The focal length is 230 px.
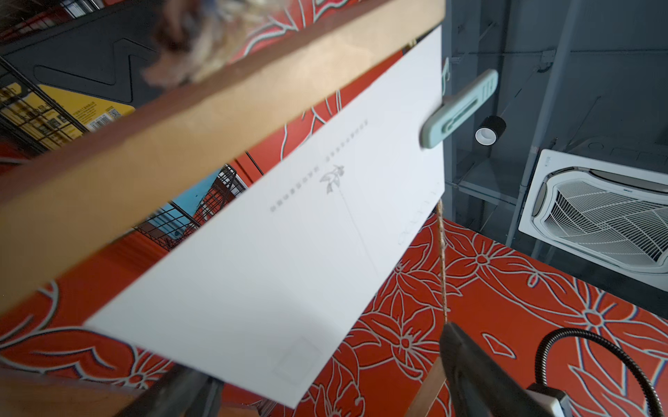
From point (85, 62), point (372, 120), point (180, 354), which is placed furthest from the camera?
point (85, 62)

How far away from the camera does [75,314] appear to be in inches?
14.74

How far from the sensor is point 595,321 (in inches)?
25.47

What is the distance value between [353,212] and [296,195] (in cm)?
3.5

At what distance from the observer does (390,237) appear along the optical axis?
0.137 meters

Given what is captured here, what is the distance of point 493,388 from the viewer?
6.6 cm

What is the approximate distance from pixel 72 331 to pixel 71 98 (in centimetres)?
37.7

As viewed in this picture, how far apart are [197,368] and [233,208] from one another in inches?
1.93

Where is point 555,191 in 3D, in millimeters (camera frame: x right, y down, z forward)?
(1653, -71, 1777)

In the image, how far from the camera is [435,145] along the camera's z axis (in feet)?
0.413

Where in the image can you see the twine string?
(442, 259)

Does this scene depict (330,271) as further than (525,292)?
No

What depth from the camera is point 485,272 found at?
0.818m

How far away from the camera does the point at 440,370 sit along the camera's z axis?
1.397 ft

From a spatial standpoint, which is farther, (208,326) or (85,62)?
(85,62)

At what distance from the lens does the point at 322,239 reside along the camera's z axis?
0.320 feet

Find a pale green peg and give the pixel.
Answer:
(459, 108)

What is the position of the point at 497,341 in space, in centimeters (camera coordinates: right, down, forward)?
(47.2, 38.9, 69.3)

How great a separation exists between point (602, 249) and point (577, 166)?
73.3cm
